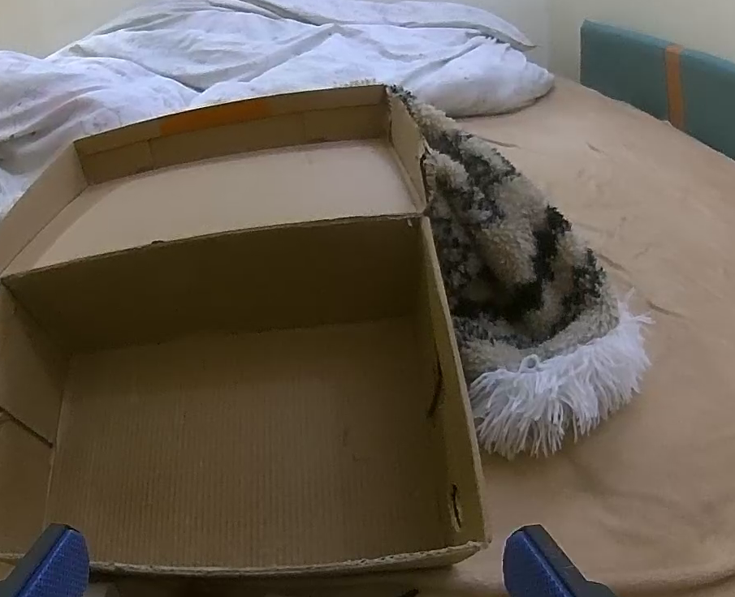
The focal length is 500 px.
Could you check if point (399, 82) is closer to the camera than 0.5 m? Answer yes or no.
Answer: no
Depth of the white duvet at (271, 53) from the viewer in m? Number only.
Answer: 1.118
